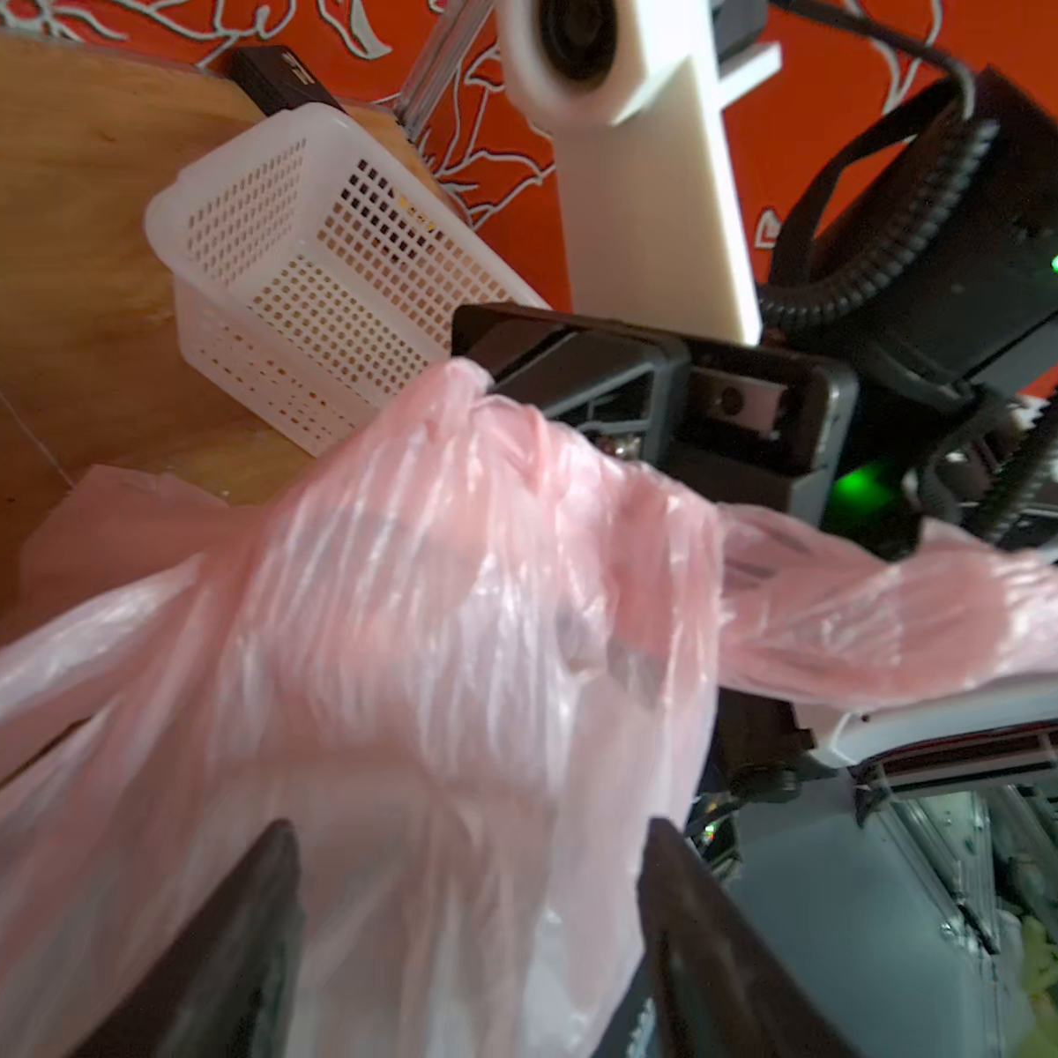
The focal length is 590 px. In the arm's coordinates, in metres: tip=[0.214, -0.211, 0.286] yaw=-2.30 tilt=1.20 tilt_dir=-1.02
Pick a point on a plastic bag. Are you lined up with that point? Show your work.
Plastic bag: at (419, 659)
Going straight down, the gripper lands at: (117, 931)
Offset right in the picture ≈ -0.017 m (measured in the arm's xy plane; from this camera angle, the point appears right of the landing spot)
Offset up in the picture ≈ 0.022 m
Picture right, in the arm's axes = (cos(yaw), sin(yaw)) = (cos(-2.30), sin(-2.30)) = (-0.666, -0.746)
Picture up, in the arm's axes = (-sin(yaw), cos(yaw)) = (0.746, -0.666)
Move = offset right × picture right + offset up × picture up = -0.017 × (-0.666, -0.746) + 0.022 × (0.746, -0.666) = (0.028, -0.002) m
New position = tip + move = (0.214, -0.211) + (0.028, -0.002) = (0.242, -0.213) m
Distance to move = √(0.028² + (-0.002)²) = 0.028 m
Lined up (within 0.02 m)? 0.028 ≥ 0.02, so no
